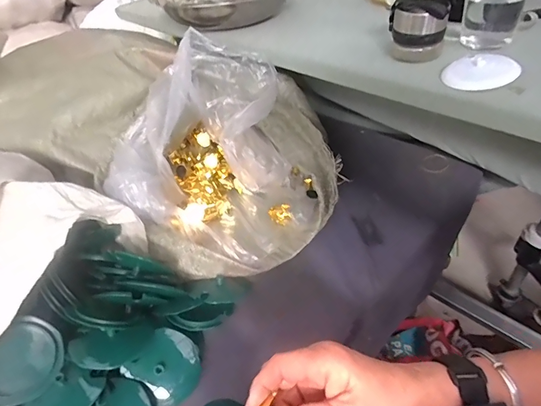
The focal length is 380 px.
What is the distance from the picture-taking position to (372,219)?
54.4cm

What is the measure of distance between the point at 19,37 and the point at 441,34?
2.322 metres

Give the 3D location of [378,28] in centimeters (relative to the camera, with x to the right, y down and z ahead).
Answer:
(15.4, -24.8, 54.4)

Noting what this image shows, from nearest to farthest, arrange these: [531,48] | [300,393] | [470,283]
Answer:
[300,393]
[531,48]
[470,283]

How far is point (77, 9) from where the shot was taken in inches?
86.52

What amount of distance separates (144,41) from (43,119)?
0.244 meters

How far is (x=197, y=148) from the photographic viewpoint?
0.711 meters

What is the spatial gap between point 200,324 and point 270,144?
11.18 inches

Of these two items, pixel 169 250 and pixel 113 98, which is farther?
pixel 113 98

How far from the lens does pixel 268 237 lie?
52.5 centimetres

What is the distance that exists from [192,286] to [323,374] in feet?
0.724

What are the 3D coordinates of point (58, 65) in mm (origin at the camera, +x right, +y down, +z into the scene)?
(-367, -239, 664)

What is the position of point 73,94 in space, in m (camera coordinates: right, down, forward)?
(-0.316, -0.174, 0.616)

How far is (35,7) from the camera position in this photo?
81.51 inches

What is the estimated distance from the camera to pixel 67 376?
367 millimetres

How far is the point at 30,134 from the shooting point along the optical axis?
587 millimetres

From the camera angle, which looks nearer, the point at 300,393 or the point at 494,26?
the point at 300,393

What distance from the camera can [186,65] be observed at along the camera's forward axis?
21.24 inches

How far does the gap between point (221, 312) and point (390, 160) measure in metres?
0.412

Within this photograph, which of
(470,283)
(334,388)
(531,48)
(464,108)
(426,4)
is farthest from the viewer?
(470,283)

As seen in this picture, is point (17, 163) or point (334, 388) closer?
point (334, 388)

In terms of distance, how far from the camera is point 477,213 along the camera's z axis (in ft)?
3.806

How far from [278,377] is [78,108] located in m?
0.530
